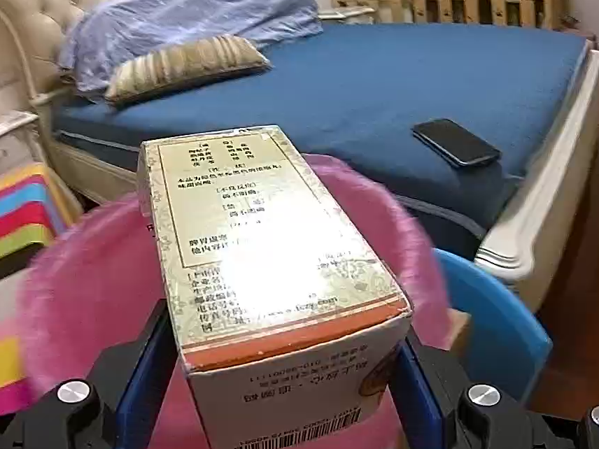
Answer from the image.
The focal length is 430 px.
Give me the width of the carton located at column 290, row 321, please. Report lengths in inches. Return JSON. Answer: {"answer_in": 1.8}
So how far away from us is the pink bag in this picture, in inches? Return JSON. Answer: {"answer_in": 10.8}
Give the 3D distance separating the carton located at column 290, row 321 and the blue sheet located at column 344, row 90. Report lengths in inches. Return JSON. Answer: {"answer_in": 38.8}
